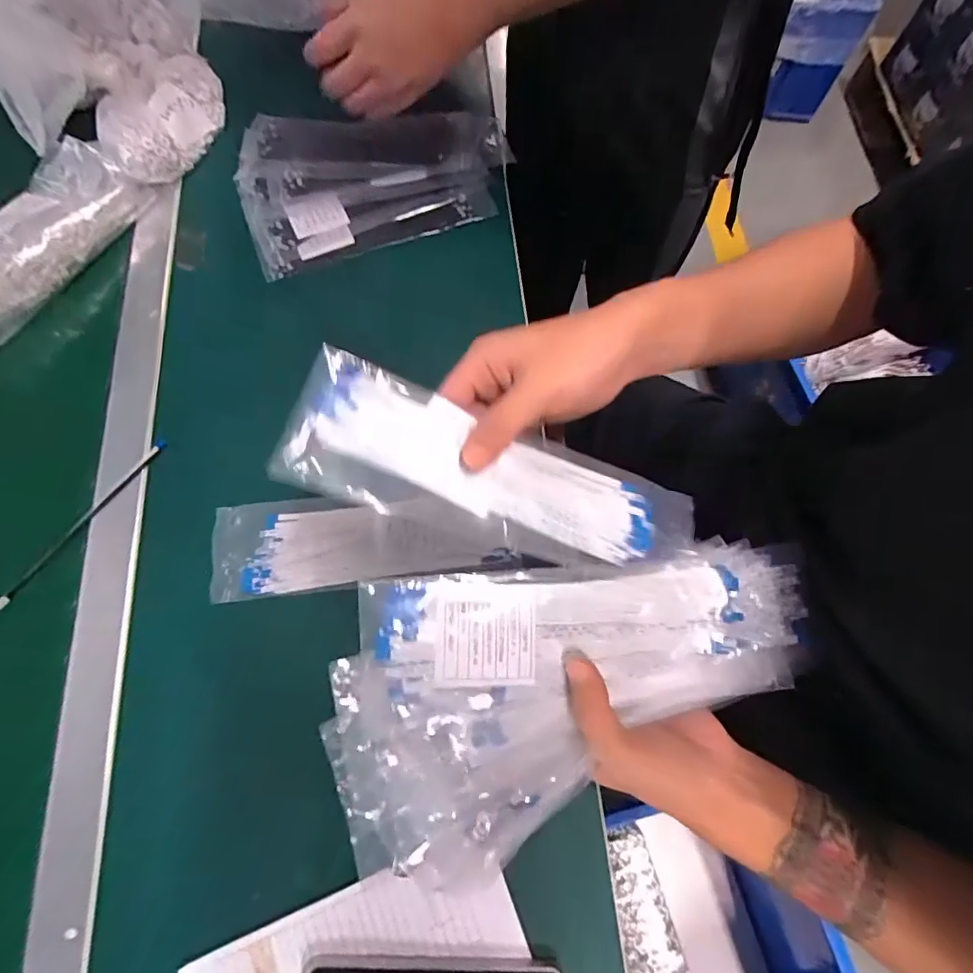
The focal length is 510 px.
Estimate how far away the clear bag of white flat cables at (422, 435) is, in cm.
30.4
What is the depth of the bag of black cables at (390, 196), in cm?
55.2
